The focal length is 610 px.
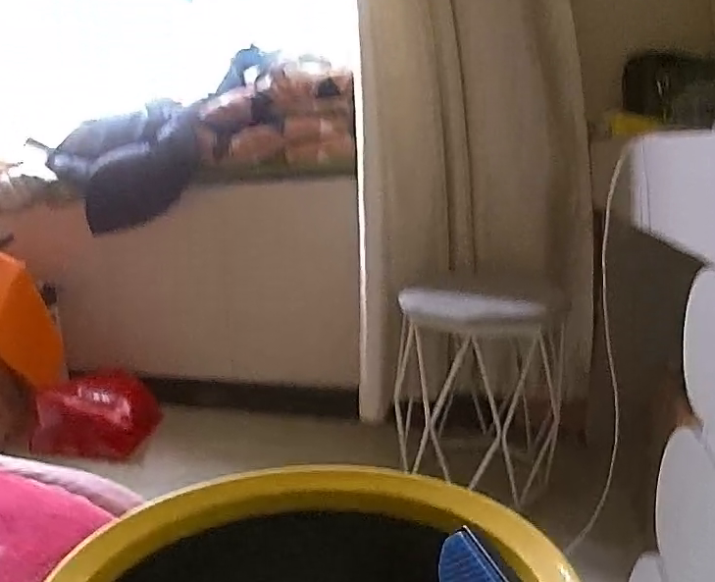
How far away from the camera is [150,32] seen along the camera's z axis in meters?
2.160

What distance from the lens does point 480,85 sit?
4.159 feet

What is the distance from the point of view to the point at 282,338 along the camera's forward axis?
160.3 cm

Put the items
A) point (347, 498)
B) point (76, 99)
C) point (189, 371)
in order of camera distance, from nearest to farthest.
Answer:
1. point (347, 498)
2. point (189, 371)
3. point (76, 99)

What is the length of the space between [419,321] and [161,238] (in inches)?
32.51

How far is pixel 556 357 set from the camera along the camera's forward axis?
1195 mm

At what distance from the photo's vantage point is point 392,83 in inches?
47.75

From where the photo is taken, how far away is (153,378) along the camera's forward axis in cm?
169.9

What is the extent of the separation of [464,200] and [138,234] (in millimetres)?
884

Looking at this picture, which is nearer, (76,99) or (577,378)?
(577,378)

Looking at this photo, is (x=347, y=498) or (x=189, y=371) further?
(x=189, y=371)

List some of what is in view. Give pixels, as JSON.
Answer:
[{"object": "white wire stool", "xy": [478, 367]}]

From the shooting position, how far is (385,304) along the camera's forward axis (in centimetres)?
126.8

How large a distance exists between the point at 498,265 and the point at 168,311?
0.909m

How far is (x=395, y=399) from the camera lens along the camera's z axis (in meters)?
1.254

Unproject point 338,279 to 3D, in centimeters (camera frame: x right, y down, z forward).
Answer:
(-4.7, -3.0, 152.8)

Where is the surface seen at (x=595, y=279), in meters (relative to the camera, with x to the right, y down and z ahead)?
(0.563, -0.040, 1.333)

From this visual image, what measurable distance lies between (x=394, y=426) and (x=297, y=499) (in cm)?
123.0
